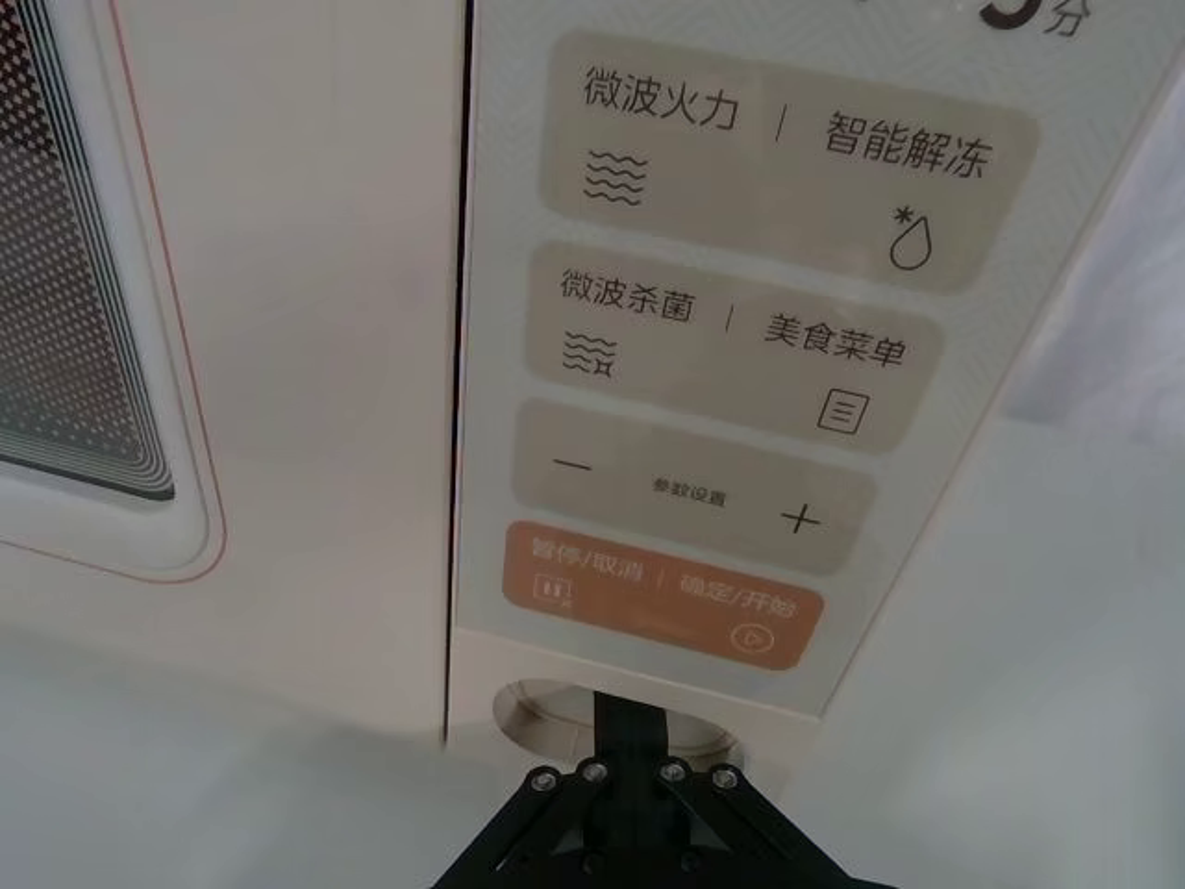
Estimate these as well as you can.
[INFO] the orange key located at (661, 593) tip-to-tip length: 5.9 centimetres
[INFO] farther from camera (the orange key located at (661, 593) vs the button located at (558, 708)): the button
